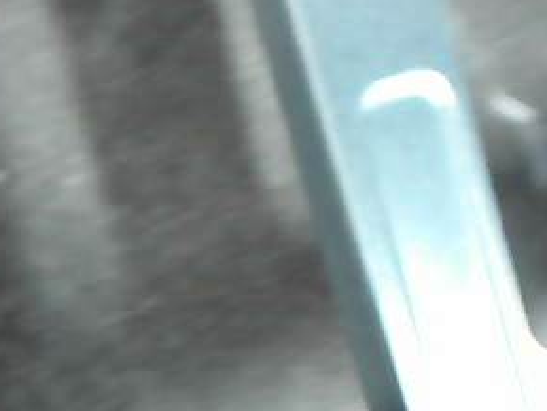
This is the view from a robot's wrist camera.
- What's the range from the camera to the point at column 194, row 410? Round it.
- roughly 14 cm
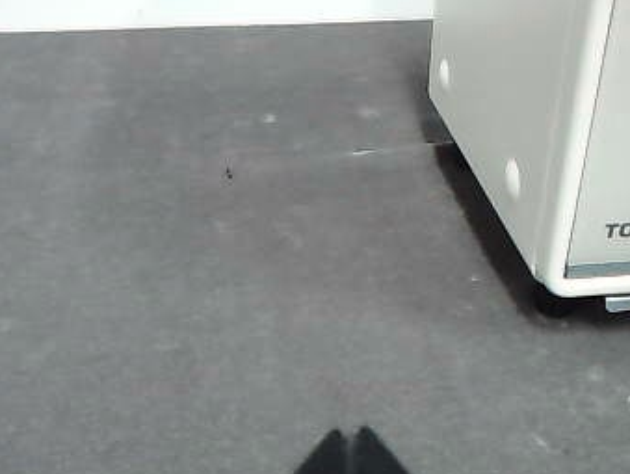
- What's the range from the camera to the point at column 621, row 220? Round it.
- roughly 32 cm
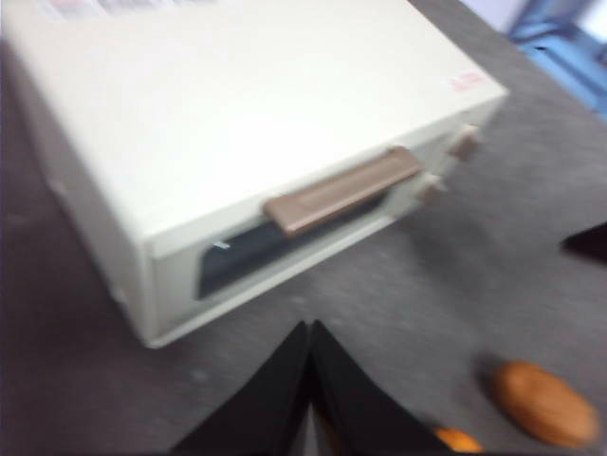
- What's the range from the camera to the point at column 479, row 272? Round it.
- roughly 55 cm
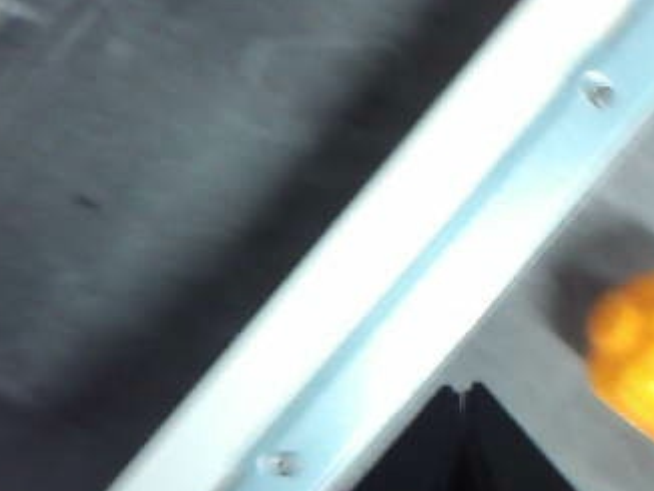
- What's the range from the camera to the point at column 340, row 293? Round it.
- roughly 23 cm
